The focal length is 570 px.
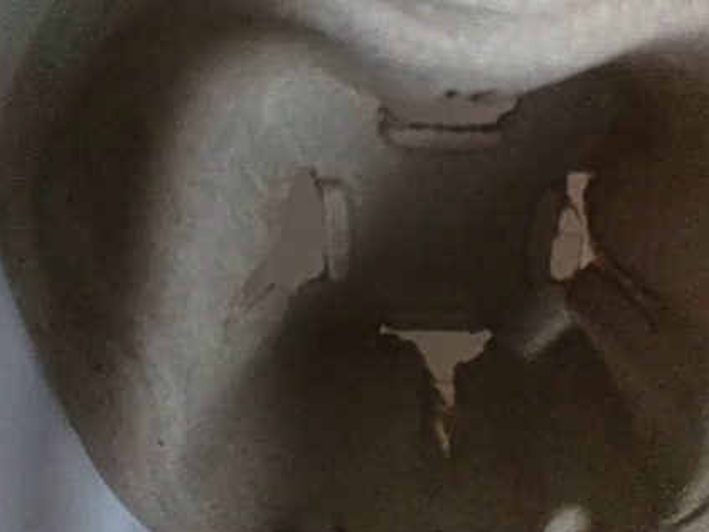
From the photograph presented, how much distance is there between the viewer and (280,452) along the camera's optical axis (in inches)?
3.59

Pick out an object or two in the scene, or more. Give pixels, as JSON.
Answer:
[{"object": "moulded pulp cup carrier", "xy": [433, 189]}]

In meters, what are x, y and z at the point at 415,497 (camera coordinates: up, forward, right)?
(-0.038, 0.088, 0.009)

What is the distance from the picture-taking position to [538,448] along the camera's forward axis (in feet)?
0.297

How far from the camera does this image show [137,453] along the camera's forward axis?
3.03 inches

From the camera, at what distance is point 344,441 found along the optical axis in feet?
0.311

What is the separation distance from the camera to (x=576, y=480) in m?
0.085

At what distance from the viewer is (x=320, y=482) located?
0.090m

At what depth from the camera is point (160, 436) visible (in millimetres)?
78

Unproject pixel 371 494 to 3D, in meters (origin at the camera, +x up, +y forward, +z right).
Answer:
(-0.038, 0.089, 0.002)

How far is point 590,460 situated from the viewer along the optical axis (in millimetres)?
86
